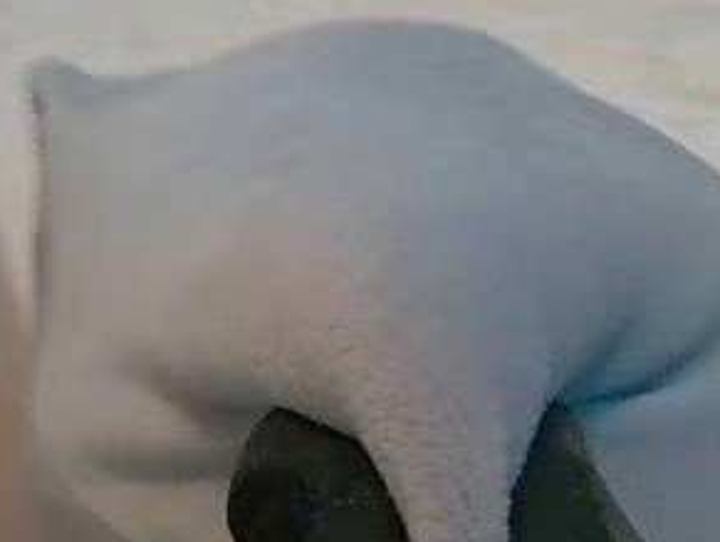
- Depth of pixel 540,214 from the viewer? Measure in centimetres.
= 9.7
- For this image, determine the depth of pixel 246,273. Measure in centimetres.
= 9.3
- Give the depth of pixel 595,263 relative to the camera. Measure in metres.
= 0.098
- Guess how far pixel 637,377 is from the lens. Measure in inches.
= 4.2
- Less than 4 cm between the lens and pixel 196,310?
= No.
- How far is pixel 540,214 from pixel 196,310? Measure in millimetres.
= 35
